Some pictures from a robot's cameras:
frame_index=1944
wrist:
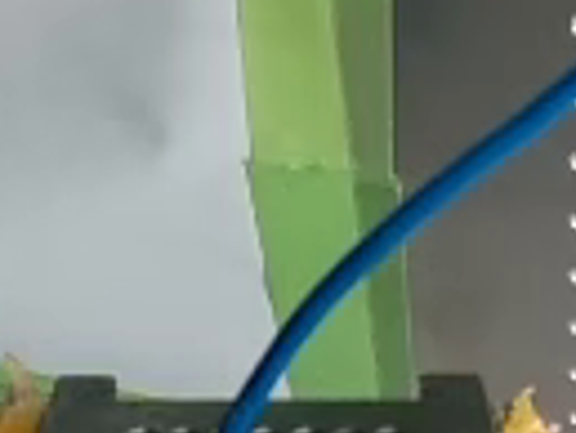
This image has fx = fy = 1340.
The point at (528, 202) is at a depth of 34.7 centimeters.
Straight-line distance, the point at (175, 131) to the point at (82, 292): 9.2 centimeters.
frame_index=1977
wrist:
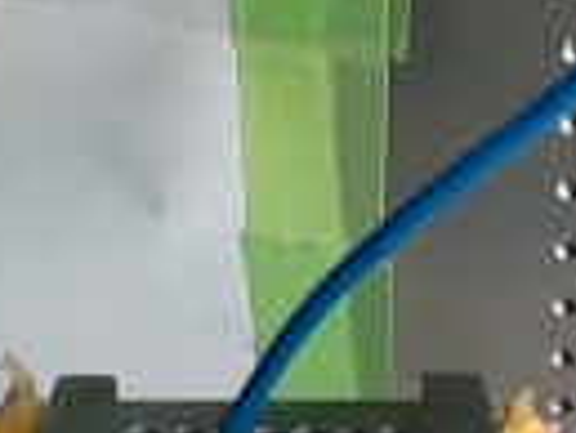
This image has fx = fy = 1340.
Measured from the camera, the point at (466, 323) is 37.3 centimeters away.
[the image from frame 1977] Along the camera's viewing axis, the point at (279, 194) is 36.4 centimeters out.
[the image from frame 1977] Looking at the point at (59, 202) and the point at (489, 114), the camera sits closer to the point at (489, 114).
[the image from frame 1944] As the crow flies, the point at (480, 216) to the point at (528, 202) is 1.5 centimeters.
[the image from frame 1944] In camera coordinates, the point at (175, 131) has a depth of 37.2 centimeters.
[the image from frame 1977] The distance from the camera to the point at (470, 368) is 38.5 centimeters.
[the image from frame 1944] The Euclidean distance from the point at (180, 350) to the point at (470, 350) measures 10.3 centimeters.
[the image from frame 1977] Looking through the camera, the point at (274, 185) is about 36.2 centimeters away.
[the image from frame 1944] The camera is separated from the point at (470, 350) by 39.6 centimeters.
